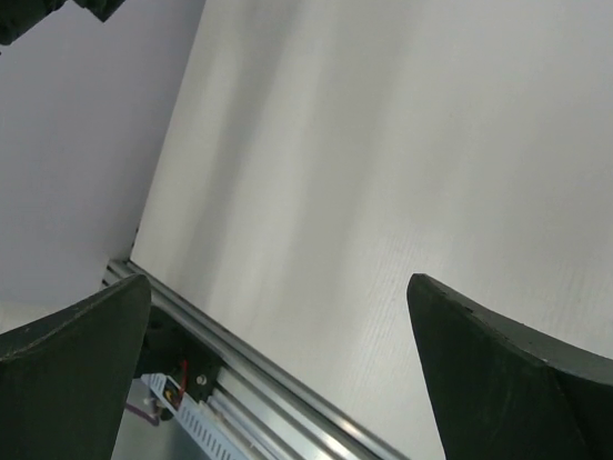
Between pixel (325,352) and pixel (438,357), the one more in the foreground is pixel (438,357).
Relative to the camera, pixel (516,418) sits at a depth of 0.083 m.
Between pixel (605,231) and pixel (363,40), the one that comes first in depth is pixel (605,231).
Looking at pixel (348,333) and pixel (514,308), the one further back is pixel (348,333).
